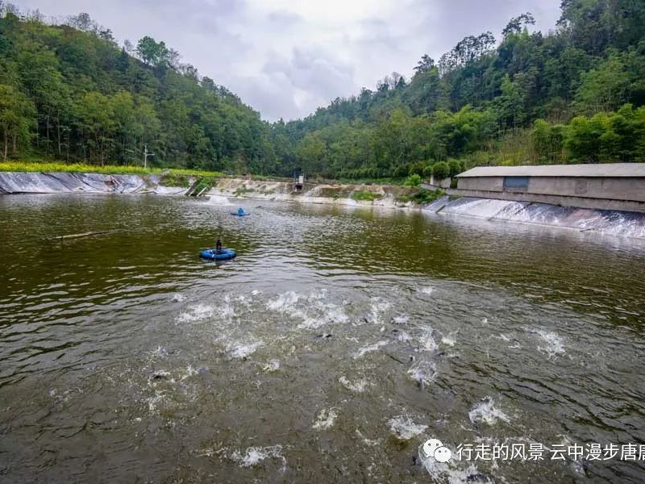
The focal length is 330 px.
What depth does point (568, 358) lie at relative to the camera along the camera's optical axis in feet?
33.8

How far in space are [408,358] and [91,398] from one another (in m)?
8.08

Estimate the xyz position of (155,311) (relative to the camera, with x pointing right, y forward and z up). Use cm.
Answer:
(-612, 1201, -255)

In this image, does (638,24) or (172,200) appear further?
(638,24)

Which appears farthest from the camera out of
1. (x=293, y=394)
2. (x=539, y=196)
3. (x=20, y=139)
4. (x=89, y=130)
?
(x=89, y=130)

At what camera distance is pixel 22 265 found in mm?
16011

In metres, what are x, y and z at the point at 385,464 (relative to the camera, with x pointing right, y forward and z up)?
(1.16, 6.11, -4.08)

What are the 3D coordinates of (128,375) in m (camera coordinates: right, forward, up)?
(-4.88, 8.26, -3.35)

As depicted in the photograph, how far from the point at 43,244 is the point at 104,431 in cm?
1943

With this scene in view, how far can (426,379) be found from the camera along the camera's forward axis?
880 cm

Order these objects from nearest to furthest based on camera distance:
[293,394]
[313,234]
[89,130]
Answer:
[293,394], [313,234], [89,130]

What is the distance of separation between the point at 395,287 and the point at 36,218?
107 ft

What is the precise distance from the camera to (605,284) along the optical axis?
1796cm

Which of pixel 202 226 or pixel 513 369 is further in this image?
pixel 202 226

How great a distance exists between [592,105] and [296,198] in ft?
200

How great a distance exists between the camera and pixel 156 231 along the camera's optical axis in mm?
27202

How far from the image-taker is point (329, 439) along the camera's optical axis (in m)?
6.65

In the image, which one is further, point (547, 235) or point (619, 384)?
point (547, 235)

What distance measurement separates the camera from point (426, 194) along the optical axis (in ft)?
193

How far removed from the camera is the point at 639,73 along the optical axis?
65.5 metres

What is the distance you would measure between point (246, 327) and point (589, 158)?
6096cm

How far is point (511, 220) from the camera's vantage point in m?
43.7

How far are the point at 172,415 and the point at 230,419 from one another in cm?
125
